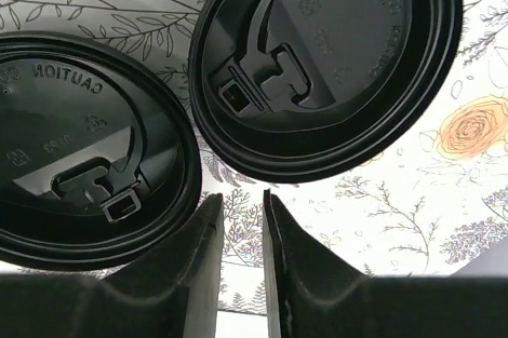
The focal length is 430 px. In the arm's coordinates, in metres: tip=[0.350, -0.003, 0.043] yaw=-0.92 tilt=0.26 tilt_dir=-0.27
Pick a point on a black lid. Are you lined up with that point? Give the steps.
Black lid: at (326, 35)
Where the gripper would land: (226, 143)
Gap right in the picture ≈ 0.034 m
Gap up in the picture ≈ 0.048 m
Picture right, in the arm's axes = (cos(yaw), sin(yaw)) = (cos(-0.92), sin(-0.92)) = (0.606, -0.796)
Picture up, in the arm's axes = (-sin(yaw), cos(yaw)) = (0.796, 0.606)
Move = gap right · picture right + gap up · picture up = 0.034 · (0.606, -0.796) + 0.048 · (0.796, 0.606) = (0.059, 0.002) m
Goal = tip + move = (0.350, -0.003) + (0.059, 0.002) = (0.409, -0.001) m
Length of the move = √(0.059² + 0.002²) = 0.059 m
Lined up (within 0.02 m)? 0.059 ≥ 0.02, so no
